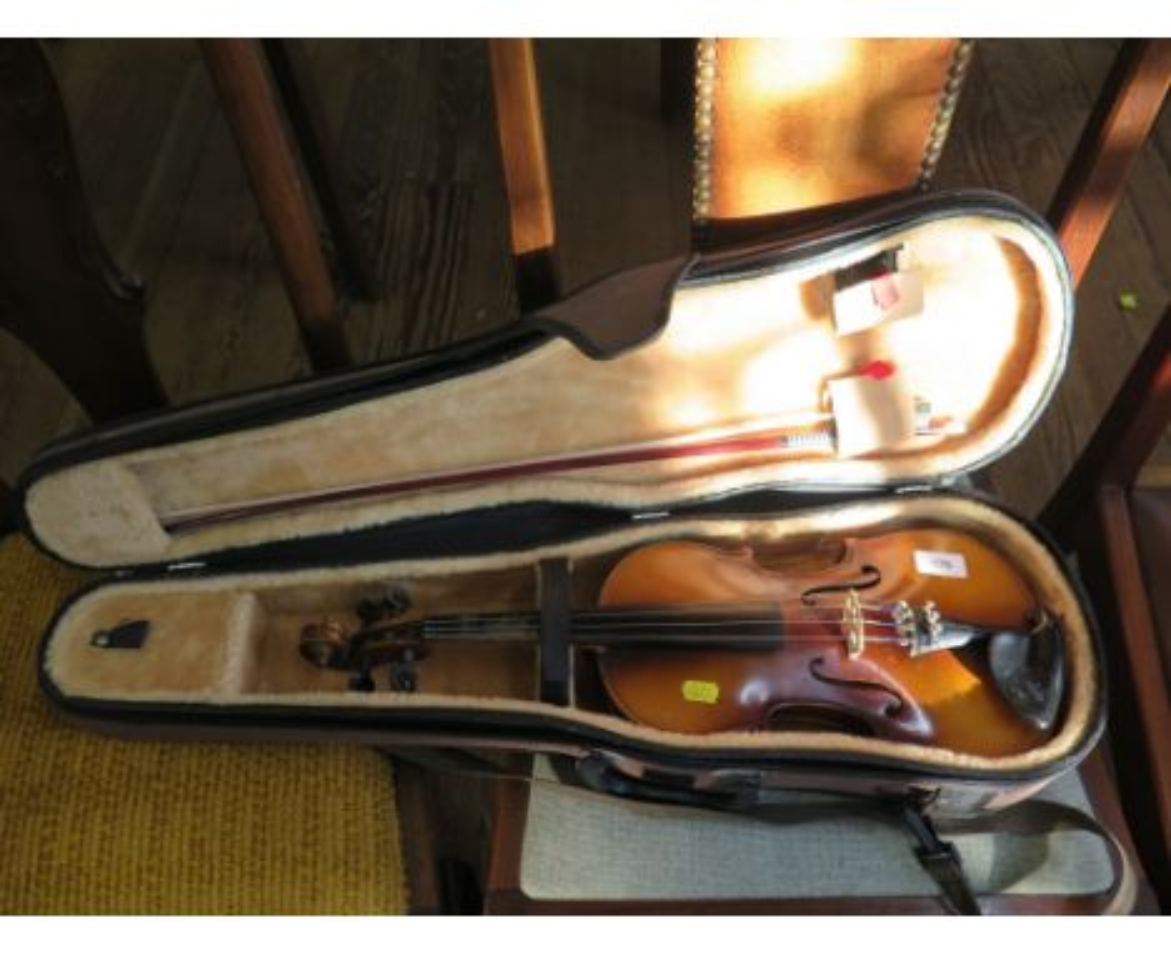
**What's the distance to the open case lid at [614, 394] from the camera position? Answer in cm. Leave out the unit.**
119.7

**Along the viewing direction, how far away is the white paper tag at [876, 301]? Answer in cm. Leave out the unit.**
113.9

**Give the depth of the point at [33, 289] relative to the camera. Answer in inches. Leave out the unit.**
46.1

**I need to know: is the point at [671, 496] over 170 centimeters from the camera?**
No

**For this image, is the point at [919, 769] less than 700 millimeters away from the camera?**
No

